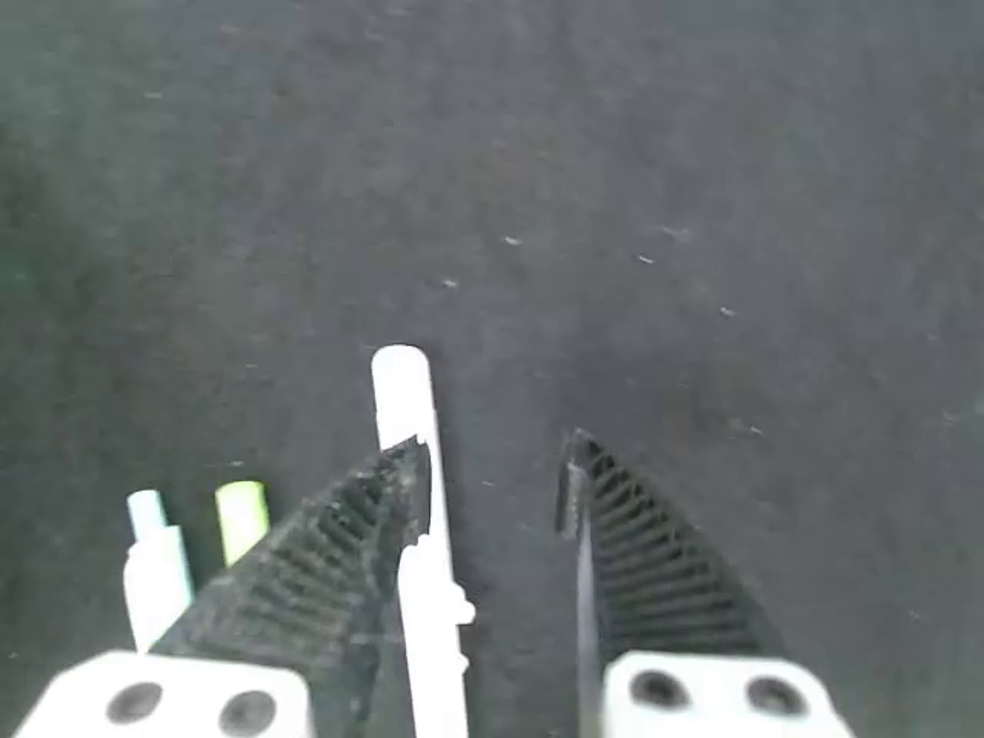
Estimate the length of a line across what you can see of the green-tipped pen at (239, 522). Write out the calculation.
Real size ≈ 1.2 cm
Opposite edges: (218, 526), (270, 518)
Size in the image = √((270 − 218)² + (526 − 518)²) = 53 px
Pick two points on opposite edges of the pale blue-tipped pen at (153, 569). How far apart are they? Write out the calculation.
Real size ≈ 1.6 cm
Opposite edges: (123, 575), (186, 563)
Size in the image = √((186 − 123)² + (575 − 563)²) = 64 px
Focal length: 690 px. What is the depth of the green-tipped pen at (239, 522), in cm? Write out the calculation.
Depth = focal length × real size ÷ size in the image = 690 × 1.2 ÷ 53 = 15.6 cm
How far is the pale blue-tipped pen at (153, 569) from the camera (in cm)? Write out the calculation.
Depth = focal length × real size ÷ size in the image = 690 × 1.6 ÷ 64 = 17.2 cm
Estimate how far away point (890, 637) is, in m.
0.196
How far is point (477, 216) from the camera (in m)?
0.161
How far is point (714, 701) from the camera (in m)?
0.073
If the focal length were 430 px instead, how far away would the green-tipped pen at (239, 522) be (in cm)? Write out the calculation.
Depth = focal length × real size ÷ size in the image = 430 × 1.2 ÷ 53 = 9.7 cm
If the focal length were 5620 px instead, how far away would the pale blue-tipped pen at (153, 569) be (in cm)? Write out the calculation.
Depth = focal length × real size ÷ size in the image = 5620 × 1.6 ÷ 64 = 140.5 cm
